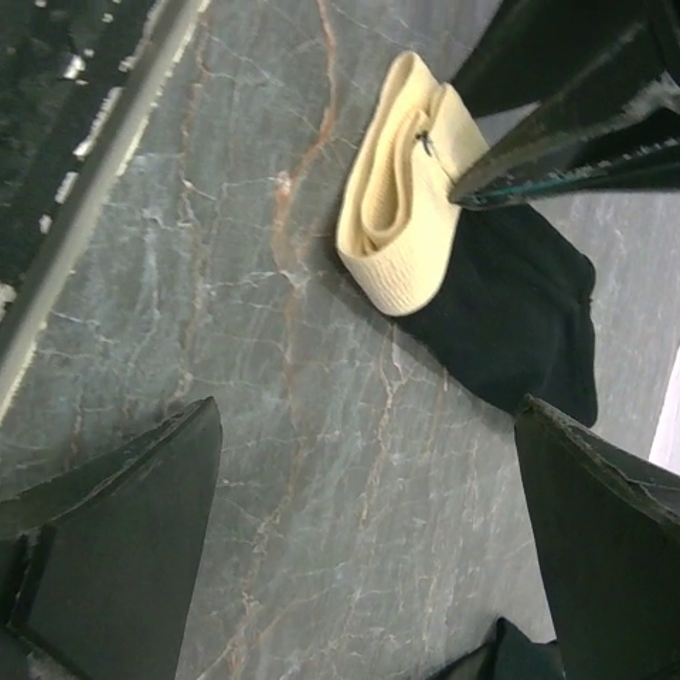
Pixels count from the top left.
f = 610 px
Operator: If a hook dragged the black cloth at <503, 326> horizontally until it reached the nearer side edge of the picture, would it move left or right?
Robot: Right
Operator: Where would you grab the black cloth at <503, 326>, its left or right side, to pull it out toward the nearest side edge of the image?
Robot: Right
